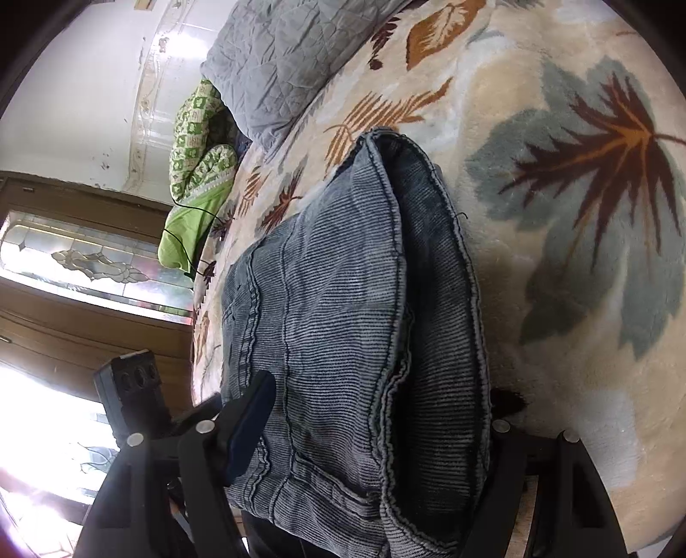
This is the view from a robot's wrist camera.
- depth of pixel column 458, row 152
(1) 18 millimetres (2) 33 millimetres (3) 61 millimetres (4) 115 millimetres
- 4
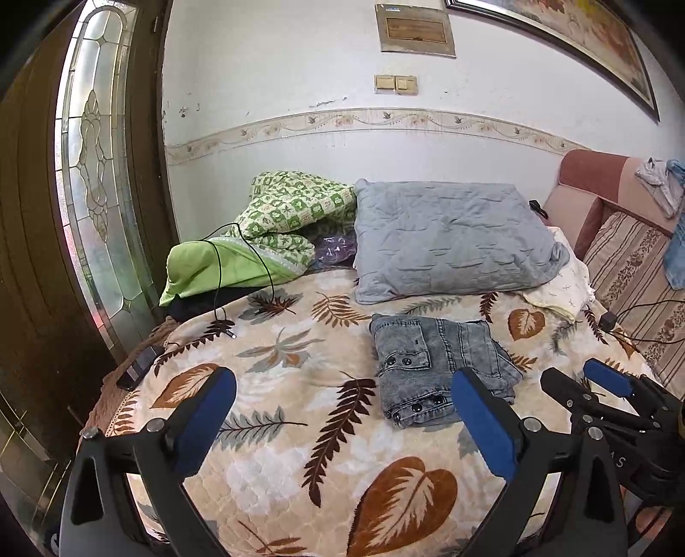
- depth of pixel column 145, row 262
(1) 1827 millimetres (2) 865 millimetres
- 2
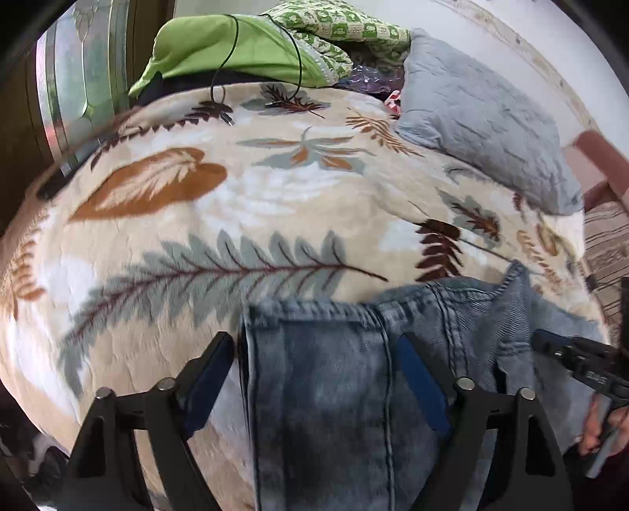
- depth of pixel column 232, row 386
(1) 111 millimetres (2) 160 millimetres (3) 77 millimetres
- 1
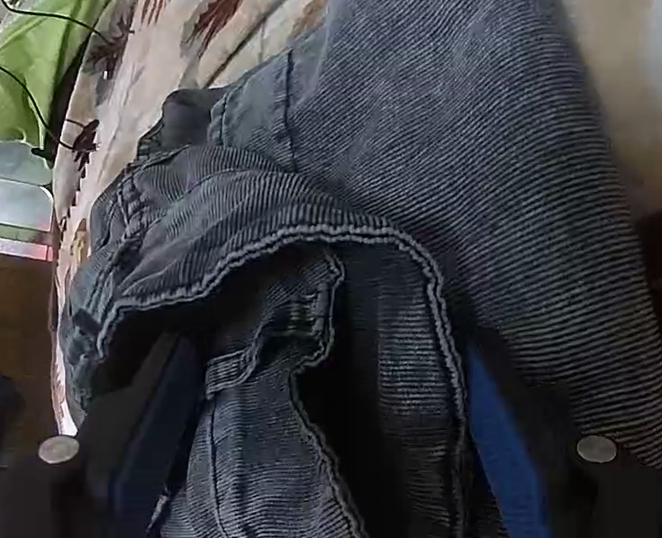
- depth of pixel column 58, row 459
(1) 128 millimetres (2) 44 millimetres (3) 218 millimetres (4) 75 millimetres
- 4
